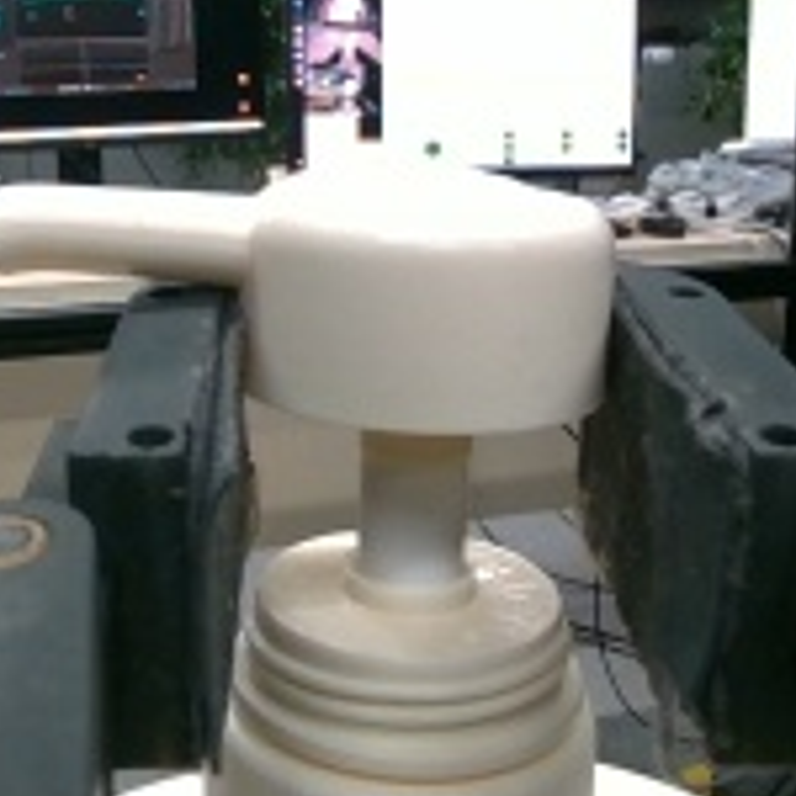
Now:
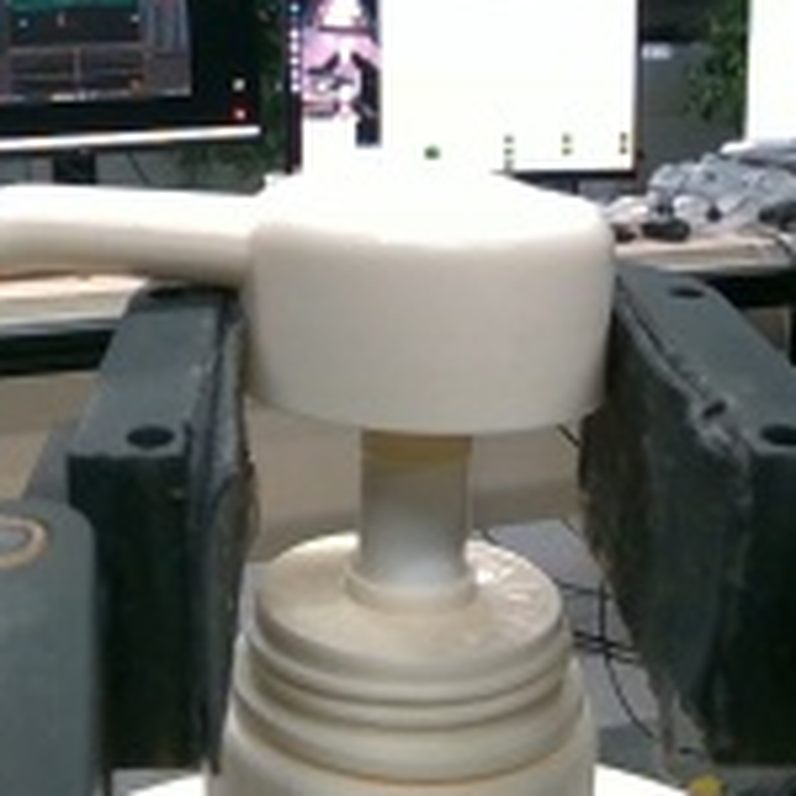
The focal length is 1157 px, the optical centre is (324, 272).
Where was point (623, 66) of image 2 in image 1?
[623, 64]
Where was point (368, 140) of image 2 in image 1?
[370, 135]
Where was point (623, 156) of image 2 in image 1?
[622, 153]
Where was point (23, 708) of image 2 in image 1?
on the gripper
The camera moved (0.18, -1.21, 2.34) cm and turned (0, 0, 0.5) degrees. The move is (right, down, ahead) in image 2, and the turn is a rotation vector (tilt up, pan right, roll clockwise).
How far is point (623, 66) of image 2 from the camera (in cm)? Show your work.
Match in image 1: (623, 64)
Lens distortion: small
Without the rotation = (623, 64) rotated by (0, 0, -0.5) degrees = (621, 61)
Disparity in y = 61 − 66 = -5 px, too small to triangulate
Estimated depth ≈ 190.8 cm
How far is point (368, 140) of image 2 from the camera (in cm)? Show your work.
Match in image 1: (370, 135)
Lens distortion: small
Without the rotation = (370, 135) rotated by (0, 0, -0.5) degrees = (369, 135)
Disparity in y = 135 − 140 = -5 px, too small to triangulate
Estimated depth ≈ 182.7 cm
